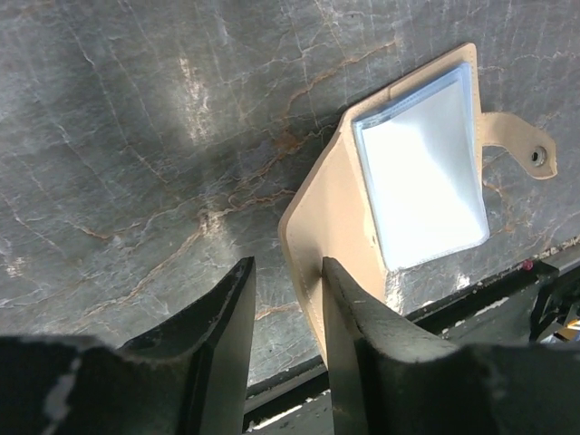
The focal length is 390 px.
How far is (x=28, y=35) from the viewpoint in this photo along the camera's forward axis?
0.112m

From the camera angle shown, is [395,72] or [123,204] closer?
[123,204]

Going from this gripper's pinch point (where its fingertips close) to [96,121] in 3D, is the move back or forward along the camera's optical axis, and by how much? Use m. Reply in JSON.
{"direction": "back", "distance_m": 0.020}

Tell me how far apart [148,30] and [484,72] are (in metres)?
0.173

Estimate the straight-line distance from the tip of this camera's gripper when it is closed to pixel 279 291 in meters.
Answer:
0.055

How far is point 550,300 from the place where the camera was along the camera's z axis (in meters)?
0.365

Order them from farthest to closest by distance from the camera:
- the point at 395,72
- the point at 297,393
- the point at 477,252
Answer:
1. the point at 477,252
2. the point at 297,393
3. the point at 395,72

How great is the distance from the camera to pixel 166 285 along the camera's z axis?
16.7 cm

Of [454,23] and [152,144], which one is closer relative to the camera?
[152,144]

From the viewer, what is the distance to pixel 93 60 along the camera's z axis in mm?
122

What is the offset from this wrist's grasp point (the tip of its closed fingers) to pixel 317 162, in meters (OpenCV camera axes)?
(0.012, -0.042, 0.013)

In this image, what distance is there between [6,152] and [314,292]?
0.358 feet

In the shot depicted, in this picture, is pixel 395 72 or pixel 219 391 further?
pixel 395 72

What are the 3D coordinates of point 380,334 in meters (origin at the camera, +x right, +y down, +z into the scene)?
(0.018, 0.024, 0.078)

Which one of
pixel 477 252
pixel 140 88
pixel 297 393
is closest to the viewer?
pixel 140 88

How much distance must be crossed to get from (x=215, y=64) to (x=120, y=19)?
3.3cm

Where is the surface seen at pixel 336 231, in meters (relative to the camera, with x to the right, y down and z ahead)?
(0.020, 0.006, 0.168)

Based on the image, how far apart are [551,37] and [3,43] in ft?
0.874

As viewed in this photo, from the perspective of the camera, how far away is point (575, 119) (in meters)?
0.275

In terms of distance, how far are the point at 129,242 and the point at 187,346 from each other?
0.300ft

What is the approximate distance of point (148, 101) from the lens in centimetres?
13.4

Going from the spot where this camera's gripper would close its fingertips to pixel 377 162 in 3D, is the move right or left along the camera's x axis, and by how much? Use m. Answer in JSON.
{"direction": "right", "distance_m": 0.043}

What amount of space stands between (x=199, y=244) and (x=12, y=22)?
0.096 meters

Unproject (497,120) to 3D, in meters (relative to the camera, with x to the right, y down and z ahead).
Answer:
(0.121, -0.057, 0.226)

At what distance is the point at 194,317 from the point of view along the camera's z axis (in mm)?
89

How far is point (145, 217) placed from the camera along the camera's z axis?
0.150m

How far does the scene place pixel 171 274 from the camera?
16.6 cm
